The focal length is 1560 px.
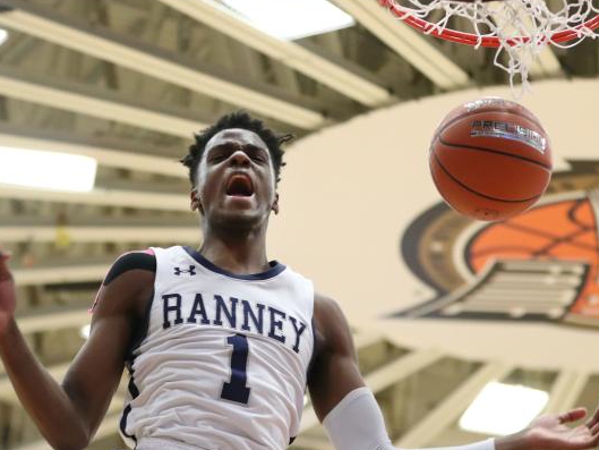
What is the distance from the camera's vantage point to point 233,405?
16.4 feet

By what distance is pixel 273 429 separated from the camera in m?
5.10

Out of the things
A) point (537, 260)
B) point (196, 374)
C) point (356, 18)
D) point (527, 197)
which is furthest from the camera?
point (537, 260)

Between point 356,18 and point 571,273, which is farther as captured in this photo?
point 571,273

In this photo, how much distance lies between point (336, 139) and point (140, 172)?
13.0 feet

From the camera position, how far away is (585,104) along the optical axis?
1190cm

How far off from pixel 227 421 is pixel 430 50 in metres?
7.37

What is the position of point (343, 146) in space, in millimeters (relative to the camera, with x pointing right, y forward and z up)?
(358, 12595, 633)

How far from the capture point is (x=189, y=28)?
13.9 metres

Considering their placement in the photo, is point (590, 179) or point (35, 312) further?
point (35, 312)

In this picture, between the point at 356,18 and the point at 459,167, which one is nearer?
the point at 459,167

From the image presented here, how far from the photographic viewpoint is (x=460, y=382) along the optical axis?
61.0 ft

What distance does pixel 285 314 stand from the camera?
5.35 meters

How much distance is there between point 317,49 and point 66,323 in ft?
16.8

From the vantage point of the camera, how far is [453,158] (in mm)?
7032

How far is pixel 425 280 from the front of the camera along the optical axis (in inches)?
559

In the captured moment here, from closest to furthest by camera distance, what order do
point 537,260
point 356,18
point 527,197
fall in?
point 527,197 < point 356,18 < point 537,260

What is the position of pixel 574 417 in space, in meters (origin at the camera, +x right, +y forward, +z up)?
(0.91, 5.15, -0.64)

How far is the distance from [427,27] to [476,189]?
155 cm

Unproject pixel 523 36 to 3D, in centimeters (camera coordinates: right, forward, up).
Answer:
(114, 788, 96)

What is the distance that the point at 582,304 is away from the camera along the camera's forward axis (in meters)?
14.3

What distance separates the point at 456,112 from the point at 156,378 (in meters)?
2.64

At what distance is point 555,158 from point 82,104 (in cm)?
392
